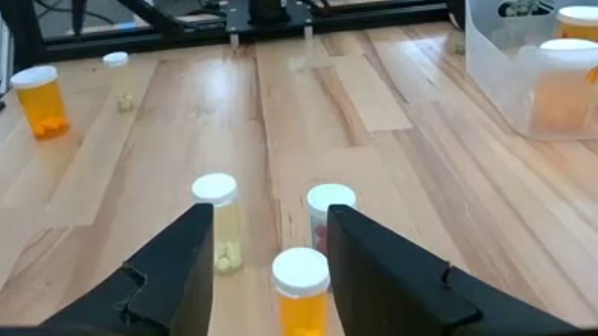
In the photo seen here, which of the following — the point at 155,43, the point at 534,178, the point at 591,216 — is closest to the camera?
the point at 591,216

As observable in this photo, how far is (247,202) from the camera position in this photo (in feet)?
1.217

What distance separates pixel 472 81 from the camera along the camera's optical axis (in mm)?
542

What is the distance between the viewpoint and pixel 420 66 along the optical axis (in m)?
0.588

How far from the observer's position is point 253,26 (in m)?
0.685

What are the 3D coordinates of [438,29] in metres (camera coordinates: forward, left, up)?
(0.701, -0.191, 0.193)

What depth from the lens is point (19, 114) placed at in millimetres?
525

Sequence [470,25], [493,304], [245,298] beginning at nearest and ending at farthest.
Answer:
[493,304]
[245,298]
[470,25]

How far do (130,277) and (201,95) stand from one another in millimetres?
497

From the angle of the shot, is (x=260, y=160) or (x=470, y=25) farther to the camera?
(x=470, y=25)

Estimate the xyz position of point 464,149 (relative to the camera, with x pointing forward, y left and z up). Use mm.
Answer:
(427, -134, 16)

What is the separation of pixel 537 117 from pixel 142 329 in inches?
17.05

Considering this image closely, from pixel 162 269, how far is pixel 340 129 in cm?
39.9

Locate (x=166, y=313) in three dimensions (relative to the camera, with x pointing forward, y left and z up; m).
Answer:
(0.060, 0.016, -0.018)

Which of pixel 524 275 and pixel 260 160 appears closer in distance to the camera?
pixel 524 275

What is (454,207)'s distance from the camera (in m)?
0.360

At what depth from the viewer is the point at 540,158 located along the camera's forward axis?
0.409m

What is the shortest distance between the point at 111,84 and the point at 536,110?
460 mm

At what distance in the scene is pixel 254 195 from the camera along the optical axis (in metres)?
0.380

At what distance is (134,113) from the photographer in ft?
1.693

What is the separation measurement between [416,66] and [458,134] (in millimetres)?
169

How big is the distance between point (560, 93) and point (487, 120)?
0.066 m

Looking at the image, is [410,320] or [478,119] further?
[478,119]
